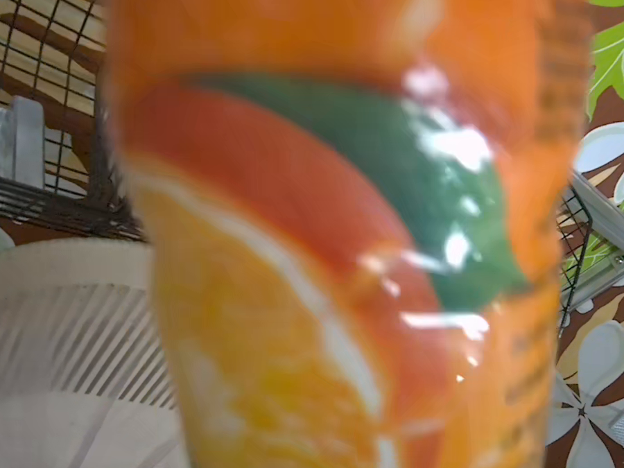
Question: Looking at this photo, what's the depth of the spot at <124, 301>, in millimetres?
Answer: roughly 209 millimetres

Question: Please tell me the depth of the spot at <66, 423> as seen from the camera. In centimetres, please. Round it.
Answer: roughly 25 centimetres

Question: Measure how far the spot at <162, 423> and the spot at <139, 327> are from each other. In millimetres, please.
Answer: roughly 81 millimetres

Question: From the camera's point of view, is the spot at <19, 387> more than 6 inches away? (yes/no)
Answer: yes

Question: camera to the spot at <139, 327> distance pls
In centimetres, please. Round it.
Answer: roughly 22 centimetres

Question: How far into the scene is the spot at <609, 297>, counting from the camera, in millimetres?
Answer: roughly 666 millimetres

